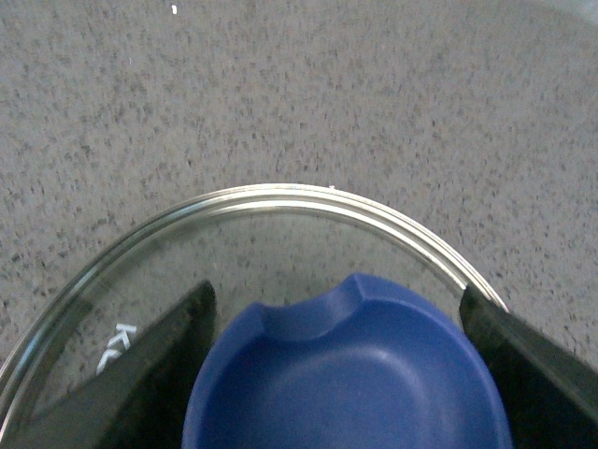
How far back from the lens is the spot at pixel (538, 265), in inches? ~6.1 inches.
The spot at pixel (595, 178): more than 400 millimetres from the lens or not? No.
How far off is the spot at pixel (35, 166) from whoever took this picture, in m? ~0.136 metres.
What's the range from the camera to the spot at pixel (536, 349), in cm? ~7.5 centimetres.
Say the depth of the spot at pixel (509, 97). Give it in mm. ~214 millimetres.
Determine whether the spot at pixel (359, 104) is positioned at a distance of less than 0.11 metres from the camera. No.
